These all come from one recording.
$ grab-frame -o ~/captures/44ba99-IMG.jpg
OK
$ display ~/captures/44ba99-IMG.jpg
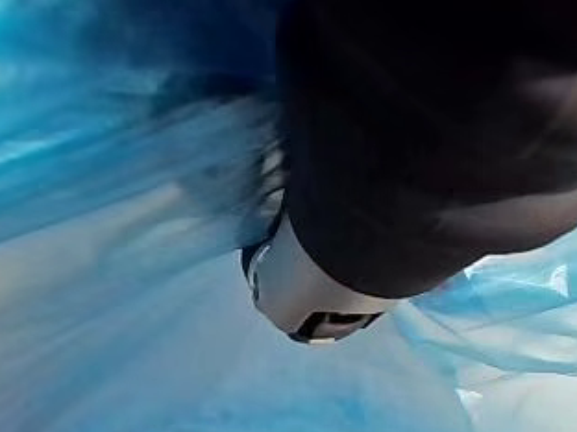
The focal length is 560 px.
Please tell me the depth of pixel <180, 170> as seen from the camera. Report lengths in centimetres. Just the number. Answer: 12.9
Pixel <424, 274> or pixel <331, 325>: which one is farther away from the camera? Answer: pixel <331, 325>
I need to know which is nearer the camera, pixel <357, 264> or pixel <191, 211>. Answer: pixel <357, 264>
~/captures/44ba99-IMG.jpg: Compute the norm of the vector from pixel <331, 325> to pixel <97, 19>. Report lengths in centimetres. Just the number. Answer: 7.9
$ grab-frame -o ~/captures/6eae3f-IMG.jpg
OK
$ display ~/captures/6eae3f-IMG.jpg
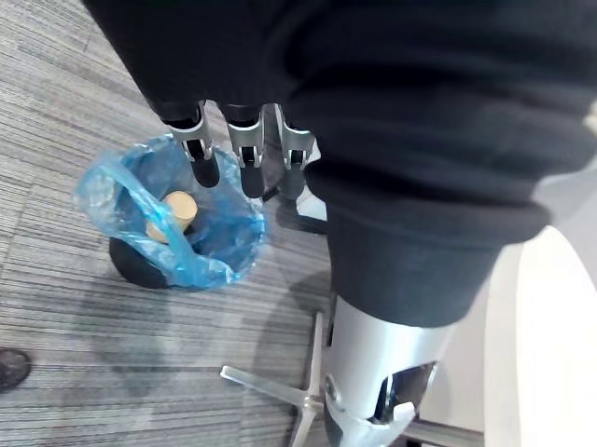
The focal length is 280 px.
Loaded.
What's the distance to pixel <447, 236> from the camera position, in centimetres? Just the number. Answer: 6.1
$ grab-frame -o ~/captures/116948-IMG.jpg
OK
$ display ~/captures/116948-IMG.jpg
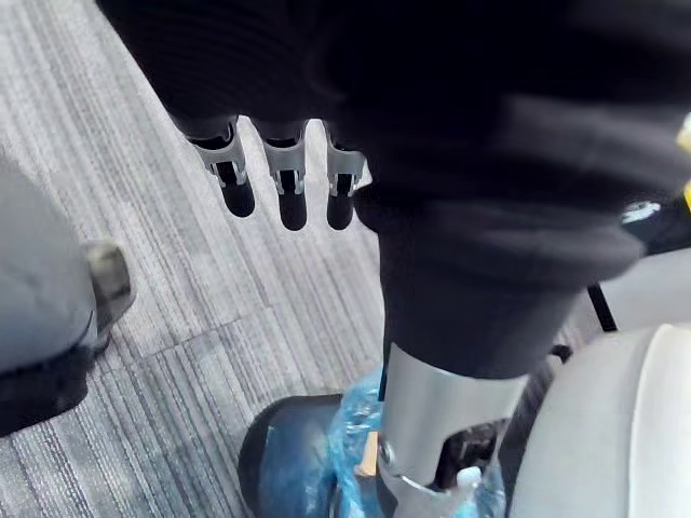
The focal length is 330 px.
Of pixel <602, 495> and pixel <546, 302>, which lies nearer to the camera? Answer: pixel <546, 302>
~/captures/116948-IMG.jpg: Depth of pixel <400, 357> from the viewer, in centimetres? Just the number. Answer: 8.0
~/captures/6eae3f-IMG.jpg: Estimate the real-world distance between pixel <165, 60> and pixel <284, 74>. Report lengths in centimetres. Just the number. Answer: 3.0
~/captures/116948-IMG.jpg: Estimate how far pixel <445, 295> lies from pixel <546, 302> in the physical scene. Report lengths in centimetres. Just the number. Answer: 1.9
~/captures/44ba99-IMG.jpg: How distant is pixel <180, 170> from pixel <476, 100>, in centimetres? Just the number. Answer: 8.1
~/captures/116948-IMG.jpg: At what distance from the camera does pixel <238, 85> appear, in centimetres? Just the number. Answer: 7.1
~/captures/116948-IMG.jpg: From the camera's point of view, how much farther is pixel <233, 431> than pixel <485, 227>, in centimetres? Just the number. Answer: 35.9
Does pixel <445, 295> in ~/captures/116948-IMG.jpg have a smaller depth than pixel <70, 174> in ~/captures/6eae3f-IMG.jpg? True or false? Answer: true
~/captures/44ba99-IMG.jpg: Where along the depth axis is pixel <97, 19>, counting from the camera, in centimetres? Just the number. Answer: 11.2
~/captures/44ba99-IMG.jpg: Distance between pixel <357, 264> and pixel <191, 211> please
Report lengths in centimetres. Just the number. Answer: 5.0
